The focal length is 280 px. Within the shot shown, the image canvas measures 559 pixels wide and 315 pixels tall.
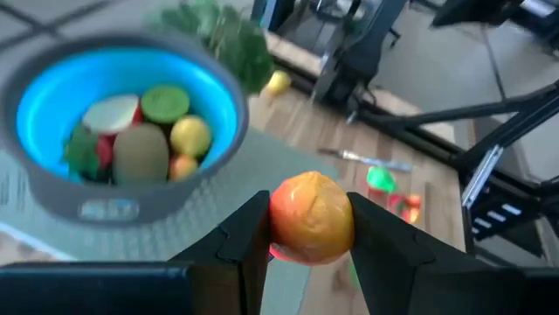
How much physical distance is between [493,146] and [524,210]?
0.23 m

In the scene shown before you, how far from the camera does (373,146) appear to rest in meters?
0.67

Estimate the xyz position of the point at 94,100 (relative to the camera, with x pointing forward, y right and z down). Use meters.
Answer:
(0.298, -0.198, -0.063)

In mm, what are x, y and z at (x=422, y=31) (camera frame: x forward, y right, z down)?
(3523, 1773, -1614)

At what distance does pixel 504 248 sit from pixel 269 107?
1.60 meters

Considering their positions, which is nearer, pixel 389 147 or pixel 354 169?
pixel 354 169

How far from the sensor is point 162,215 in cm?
19.8

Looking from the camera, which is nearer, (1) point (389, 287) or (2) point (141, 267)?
(2) point (141, 267)

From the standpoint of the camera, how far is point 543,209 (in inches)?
27.98

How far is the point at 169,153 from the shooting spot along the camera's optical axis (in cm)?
29.5

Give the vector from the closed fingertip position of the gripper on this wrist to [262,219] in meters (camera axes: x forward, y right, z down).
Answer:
(-0.027, -0.016, -0.002)

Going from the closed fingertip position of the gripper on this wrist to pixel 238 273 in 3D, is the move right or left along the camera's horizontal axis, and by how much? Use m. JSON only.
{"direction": "left", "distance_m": 0.019}

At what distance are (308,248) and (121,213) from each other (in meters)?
0.15

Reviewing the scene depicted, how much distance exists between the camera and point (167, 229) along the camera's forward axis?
0.27m

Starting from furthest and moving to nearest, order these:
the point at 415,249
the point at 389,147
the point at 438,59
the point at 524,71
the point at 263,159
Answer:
1. the point at 524,71
2. the point at 438,59
3. the point at 389,147
4. the point at 263,159
5. the point at 415,249

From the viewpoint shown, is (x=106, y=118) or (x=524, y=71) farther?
(x=524, y=71)

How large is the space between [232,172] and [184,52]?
0.473ft

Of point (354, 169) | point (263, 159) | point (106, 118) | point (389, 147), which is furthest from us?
point (389, 147)

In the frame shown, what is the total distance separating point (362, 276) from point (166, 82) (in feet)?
1.02

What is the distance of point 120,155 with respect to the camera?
0.25 metres

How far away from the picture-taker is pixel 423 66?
2.92m

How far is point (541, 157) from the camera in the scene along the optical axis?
2.15 metres

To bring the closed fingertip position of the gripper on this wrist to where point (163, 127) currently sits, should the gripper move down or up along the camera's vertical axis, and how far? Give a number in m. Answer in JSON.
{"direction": "up", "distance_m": 0.054}

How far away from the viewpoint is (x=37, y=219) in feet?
0.79

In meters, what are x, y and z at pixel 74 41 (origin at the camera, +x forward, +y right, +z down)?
(0.266, -0.196, -0.112)

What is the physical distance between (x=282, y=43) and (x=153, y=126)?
2.026ft

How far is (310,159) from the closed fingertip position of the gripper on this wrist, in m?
0.27
